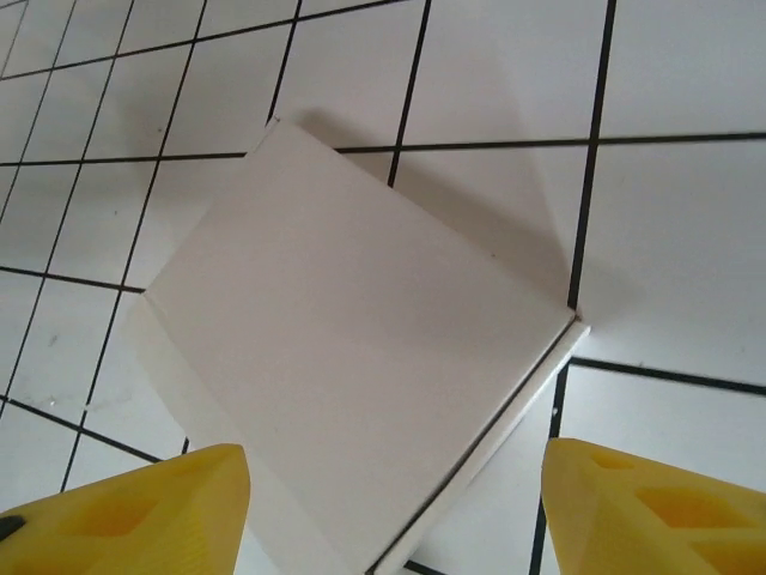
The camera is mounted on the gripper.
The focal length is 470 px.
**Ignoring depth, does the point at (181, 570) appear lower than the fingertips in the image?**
yes

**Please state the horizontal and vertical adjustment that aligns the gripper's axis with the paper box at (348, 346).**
0.018 m to the left, 0.045 m down

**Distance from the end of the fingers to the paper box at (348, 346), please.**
about 0.123 m

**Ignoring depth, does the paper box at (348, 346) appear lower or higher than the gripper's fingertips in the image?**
higher

